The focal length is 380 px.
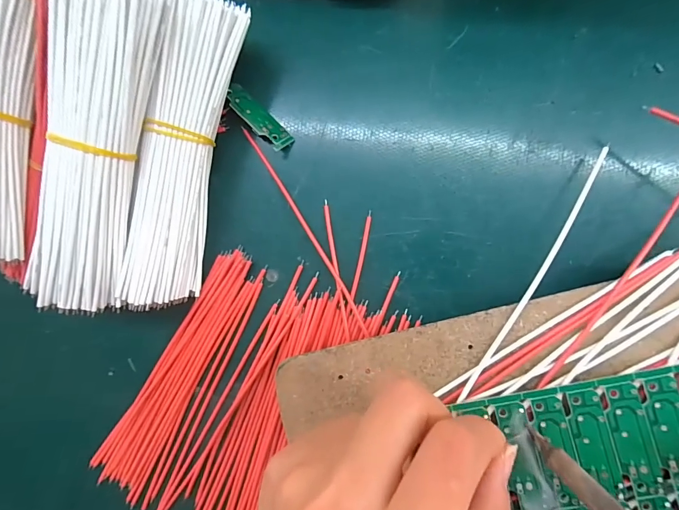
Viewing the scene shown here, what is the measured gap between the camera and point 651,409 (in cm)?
14.5

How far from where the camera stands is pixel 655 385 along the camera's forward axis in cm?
14.5

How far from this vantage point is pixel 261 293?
20.9 centimetres

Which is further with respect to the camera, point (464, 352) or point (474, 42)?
point (474, 42)

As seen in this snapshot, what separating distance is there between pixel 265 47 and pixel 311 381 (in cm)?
18.2

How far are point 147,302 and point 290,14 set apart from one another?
0.175 meters

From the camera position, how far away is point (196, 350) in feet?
0.688

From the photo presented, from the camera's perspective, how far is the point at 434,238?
197mm

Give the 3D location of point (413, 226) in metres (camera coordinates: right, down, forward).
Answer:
(0.039, -0.015, 0.198)

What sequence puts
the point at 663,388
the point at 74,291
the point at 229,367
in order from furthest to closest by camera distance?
the point at 229,367 > the point at 74,291 > the point at 663,388

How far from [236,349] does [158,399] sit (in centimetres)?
5.2

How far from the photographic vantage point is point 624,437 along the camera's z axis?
146mm

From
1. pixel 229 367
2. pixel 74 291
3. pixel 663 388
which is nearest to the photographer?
pixel 663 388

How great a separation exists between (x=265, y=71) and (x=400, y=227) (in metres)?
0.115

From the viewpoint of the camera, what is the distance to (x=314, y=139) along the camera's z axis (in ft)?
0.677

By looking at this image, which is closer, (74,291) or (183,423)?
(74,291)

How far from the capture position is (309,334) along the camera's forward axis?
201 mm

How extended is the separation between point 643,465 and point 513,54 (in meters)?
0.190

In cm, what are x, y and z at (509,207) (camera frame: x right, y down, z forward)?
(8.6, -2.4, 19.1)

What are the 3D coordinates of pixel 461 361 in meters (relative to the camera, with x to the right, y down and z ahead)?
(0.055, 0.047, 0.169)

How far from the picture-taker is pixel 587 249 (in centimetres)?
18.5

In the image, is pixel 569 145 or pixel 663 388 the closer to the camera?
pixel 663 388
